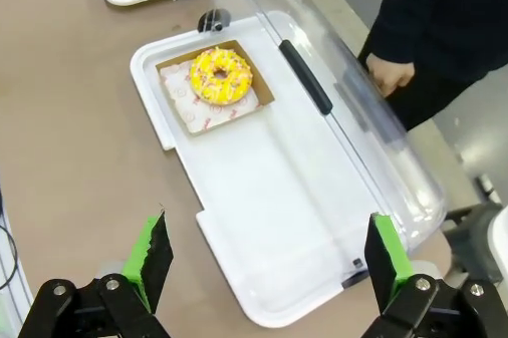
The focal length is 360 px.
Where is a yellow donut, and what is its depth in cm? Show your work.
Location: (221, 74)
Endpoints: (199, 55), (240, 97)
Size in the image = sqrt((240 - 199)^2 + (97 - 55)^2) = 59 px
True size: about 9.3 cm
Depth = focal length * true size / size in the image = 360 * 9.3 / 59 = 56.7 cm
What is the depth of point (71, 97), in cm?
51.2
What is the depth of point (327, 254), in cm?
47.7
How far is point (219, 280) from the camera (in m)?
0.439
